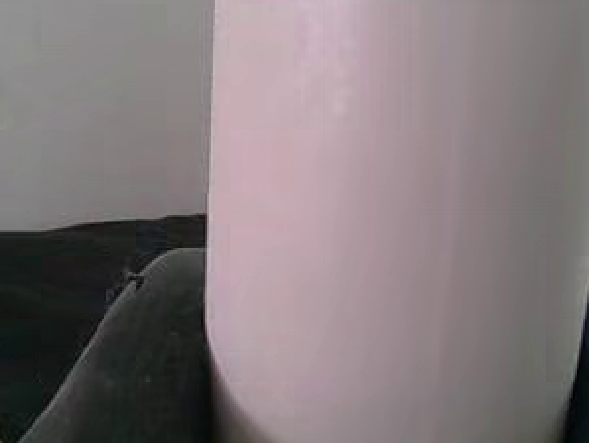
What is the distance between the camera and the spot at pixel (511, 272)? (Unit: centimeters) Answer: Somewhere near 6.1 cm.
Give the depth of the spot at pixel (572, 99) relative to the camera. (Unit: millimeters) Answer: It's 61 mm away.
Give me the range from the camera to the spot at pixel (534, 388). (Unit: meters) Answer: Somewhere near 0.064 m.
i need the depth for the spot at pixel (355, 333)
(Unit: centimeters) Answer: I'd estimate 6.1 cm.
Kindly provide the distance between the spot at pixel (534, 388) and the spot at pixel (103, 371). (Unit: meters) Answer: Best guess: 0.035 m.
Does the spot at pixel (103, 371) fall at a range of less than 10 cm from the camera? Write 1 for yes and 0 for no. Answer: 1
